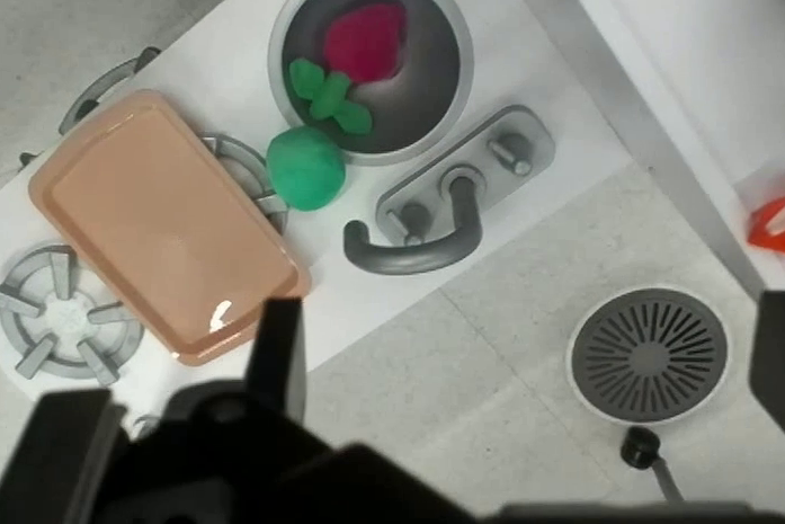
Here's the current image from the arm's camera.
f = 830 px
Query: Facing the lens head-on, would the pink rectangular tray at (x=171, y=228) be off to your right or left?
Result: right
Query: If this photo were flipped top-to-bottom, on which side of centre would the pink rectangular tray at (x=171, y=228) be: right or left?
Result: left
